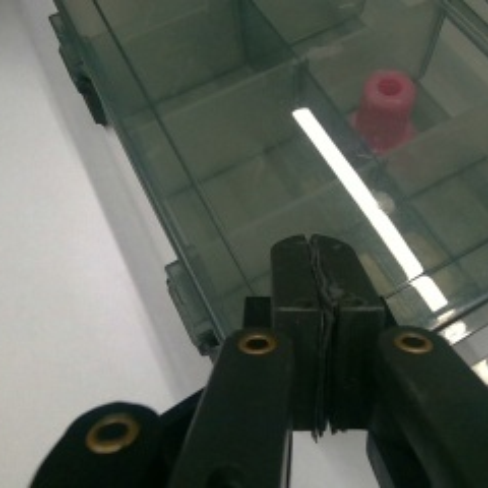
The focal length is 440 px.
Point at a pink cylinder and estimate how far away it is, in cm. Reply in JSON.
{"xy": [387, 108], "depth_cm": 14.5}
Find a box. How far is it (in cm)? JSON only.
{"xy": [247, 153], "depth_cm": 17.8}
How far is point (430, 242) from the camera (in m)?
0.123
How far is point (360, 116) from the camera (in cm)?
15.2
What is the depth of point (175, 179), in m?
0.124
